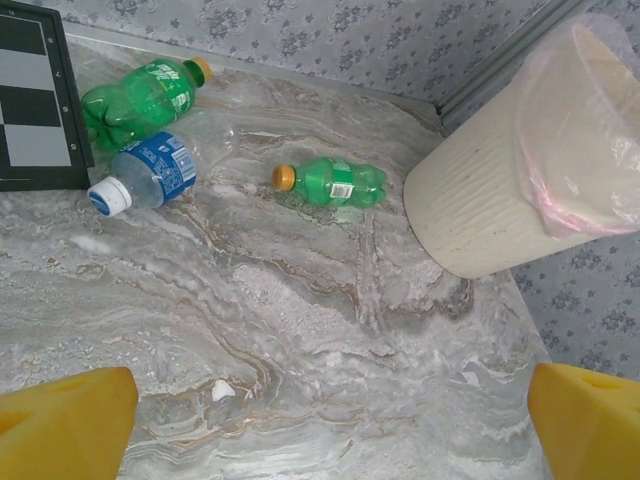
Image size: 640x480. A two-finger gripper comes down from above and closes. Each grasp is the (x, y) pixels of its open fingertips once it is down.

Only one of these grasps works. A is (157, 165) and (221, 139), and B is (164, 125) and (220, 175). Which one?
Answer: B

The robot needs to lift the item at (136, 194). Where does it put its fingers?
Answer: [[148, 132], [194, 199]]

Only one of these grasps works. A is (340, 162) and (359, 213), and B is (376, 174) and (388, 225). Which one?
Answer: A

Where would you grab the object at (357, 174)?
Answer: [[293, 161], [343, 211]]

